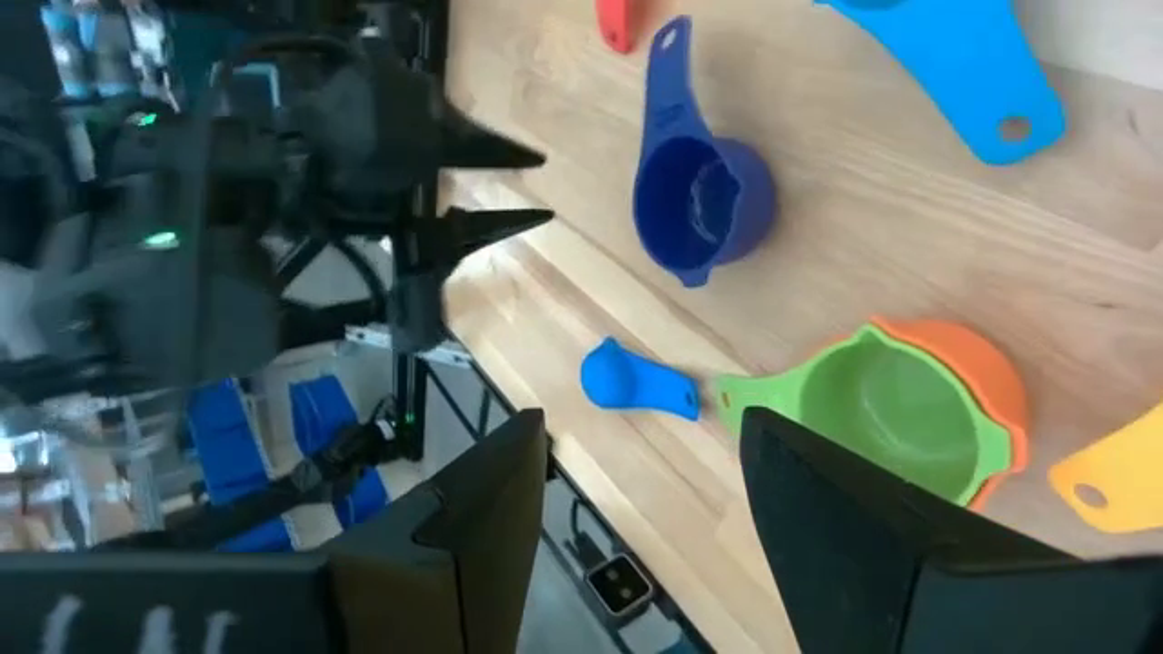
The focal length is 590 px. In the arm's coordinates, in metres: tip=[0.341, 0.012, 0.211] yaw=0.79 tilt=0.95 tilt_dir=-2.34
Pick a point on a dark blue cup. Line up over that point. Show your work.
Dark blue cup: at (704, 188)
Where the gripper would land: (1062, 262)
Offset right in the image ≈ -0.179 m
Offset up in the image ≈ 0.010 m
Image right, in the arm's axes = (cos(yaw), sin(yaw)) = (cos(0.79), sin(0.79)) = (0.704, 0.710)
Image up, in the arm's axes = (-sin(yaw), cos(yaw)) = (-0.710, 0.704)
Move = offset right × image right + offset up × image up = -0.179 × (0.704, 0.710) + 0.010 × (-0.710, 0.704) = (-0.133, -0.120) m
New position = tip + move = (0.341, 0.012) + (-0.133, -0.120) = (0.208, -0.108) m
Length of the move = √((-0.133)² + (-0.120)²) = 0.179 m
Lined up to begin with (within 0.02 m)? 0.179 ≥ 0.02, so no
